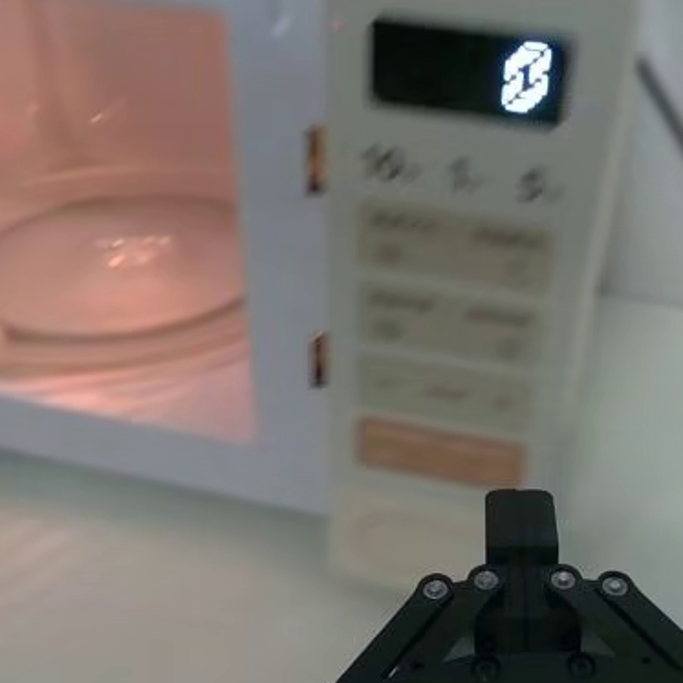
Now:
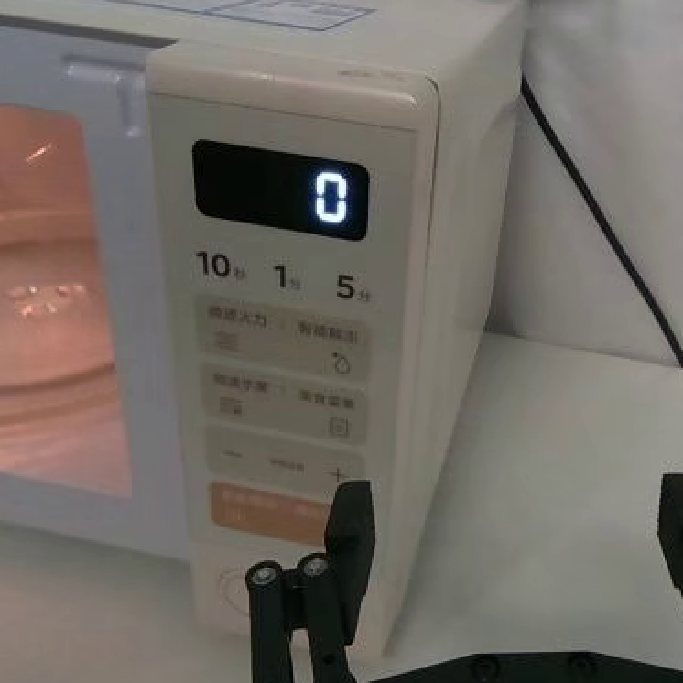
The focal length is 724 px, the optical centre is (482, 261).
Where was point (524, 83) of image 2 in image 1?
hidden
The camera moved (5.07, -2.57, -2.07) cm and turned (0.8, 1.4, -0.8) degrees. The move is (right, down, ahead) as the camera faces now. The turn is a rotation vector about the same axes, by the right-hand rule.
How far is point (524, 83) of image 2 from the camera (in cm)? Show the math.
In image 1: hidden, so can't triangulate
Depth ≈ 47.7 cm
